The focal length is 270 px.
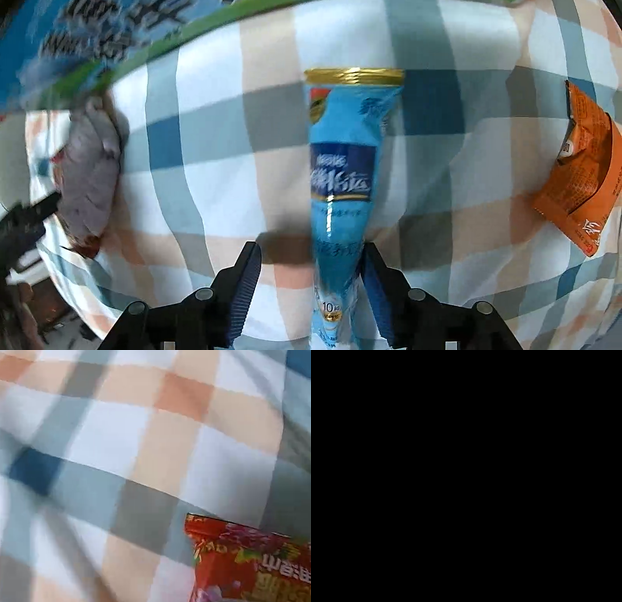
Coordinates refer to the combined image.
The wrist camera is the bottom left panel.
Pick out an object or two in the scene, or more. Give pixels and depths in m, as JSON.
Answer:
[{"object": "checked cloth", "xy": [86, 437], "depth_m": 0.139}]

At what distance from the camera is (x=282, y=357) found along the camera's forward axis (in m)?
0.137

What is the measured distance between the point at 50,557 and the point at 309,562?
113 mm

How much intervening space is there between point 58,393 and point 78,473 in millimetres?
58

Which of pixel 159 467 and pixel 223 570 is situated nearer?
pixel 223 570

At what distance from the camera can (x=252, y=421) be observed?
12.6cm

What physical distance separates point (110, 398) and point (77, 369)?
1.47 inches

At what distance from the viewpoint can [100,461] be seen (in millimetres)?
133

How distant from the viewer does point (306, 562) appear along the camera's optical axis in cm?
9.5

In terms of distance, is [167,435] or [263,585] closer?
[263,585]

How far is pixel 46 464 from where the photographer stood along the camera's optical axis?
0.447 feet

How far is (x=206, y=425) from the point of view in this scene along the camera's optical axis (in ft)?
0.424

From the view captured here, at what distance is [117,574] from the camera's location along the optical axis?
0.373ft

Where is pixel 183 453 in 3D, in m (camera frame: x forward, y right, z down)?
(0.127, 0.013, -0.011)

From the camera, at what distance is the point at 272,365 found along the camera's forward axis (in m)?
0.135

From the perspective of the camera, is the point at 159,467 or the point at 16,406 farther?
the point at 16,406

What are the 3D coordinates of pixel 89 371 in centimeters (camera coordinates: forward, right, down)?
(15.5, -4.0, -6.6)

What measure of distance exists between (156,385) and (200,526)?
0.257 feet
